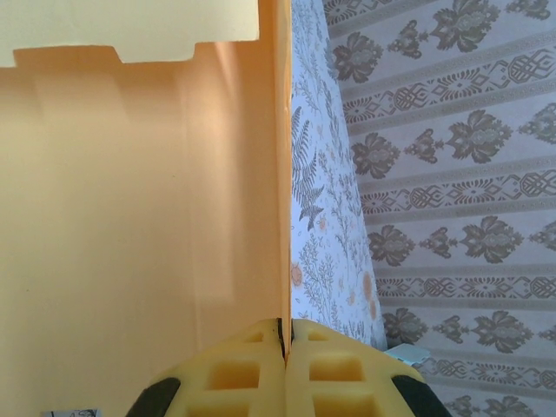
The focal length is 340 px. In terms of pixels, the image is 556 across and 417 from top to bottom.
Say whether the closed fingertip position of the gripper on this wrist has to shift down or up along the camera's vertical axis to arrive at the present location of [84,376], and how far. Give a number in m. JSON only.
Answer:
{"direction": "down", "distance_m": 0.030}

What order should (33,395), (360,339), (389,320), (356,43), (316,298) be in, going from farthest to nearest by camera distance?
(389,320) → (356,43) → (360,339) → (316,298) → (33,395)

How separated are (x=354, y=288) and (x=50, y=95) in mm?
382

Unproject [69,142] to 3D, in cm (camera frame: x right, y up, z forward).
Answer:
(-8.2, 2.6, 13.0)

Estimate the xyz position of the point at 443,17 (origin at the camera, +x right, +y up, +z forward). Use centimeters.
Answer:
(20.4, 23.9, 42.1)

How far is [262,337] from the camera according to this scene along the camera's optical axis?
0.08m

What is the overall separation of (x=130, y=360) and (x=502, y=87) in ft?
1.58

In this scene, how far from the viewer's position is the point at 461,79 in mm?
429

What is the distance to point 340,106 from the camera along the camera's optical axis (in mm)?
462

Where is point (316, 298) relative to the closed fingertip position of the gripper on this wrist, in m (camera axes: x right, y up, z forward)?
(0.034, -0.053, 0.242)

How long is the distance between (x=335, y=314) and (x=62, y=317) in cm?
29.2

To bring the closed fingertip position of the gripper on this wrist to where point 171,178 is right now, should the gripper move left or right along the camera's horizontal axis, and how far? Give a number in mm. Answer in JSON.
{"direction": "left", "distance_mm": 47}

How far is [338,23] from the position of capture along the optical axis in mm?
479

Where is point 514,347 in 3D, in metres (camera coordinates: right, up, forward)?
(0.337, -0.201, 0.482)

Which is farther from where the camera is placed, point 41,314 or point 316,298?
point 316,298

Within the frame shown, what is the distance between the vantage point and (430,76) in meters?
0.44

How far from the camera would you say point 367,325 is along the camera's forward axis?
0.46 metres

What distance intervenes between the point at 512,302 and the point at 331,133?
0.35 m

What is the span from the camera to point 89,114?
0.434 feet

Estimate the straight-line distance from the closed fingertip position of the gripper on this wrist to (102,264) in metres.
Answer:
0.09

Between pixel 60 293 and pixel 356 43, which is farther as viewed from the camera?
pixel 356 43

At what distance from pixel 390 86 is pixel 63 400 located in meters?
0.48

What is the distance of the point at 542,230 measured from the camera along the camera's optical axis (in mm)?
430

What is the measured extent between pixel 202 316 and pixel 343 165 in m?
0.34

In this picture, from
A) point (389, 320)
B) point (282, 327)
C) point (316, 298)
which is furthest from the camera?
point (389, 320)

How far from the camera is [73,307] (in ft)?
0.43

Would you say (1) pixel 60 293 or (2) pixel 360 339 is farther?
(2) pixel 360 339
